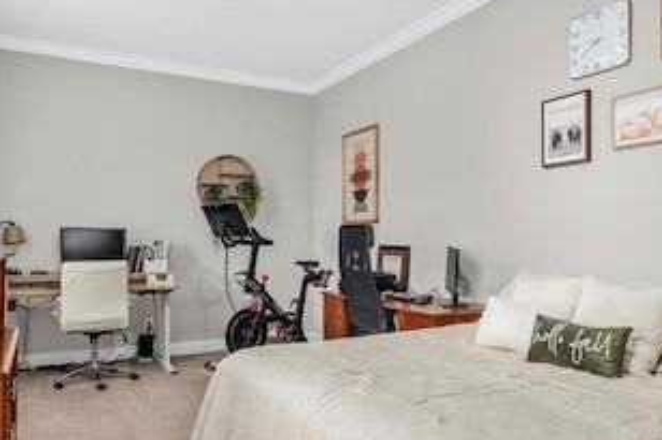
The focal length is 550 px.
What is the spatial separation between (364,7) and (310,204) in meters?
2.52

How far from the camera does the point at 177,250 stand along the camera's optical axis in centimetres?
553

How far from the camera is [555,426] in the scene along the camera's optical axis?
1597mm

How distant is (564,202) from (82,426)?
326 cm

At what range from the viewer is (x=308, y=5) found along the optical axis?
419cm

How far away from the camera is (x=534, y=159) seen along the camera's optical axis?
359 centimetres

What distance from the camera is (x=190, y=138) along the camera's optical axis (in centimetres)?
562

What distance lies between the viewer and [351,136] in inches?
219

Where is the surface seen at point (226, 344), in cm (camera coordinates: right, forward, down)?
(-106, 547, 126)

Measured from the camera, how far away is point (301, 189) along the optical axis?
20.4 ft

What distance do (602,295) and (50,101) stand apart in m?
4.74

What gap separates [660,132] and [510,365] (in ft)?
4.94

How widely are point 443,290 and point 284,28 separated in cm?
251

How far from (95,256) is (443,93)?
10.9 feet

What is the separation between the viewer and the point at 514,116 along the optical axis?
374 centimetres

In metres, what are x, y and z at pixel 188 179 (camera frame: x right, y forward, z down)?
(-1.48, 5.60, -0.41)

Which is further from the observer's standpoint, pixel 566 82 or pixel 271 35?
pixel 271 35

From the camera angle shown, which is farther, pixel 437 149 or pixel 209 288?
pixel 209 288

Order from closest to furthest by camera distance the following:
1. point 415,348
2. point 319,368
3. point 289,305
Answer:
point 319,368 < point 415,348 < point 289,305

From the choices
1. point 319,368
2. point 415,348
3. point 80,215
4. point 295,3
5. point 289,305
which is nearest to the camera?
point 319,368

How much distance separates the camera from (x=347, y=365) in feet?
7.29

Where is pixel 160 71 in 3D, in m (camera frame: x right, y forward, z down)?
(-1.71, 5.46, -1.47)

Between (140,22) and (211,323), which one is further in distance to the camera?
(211,323)
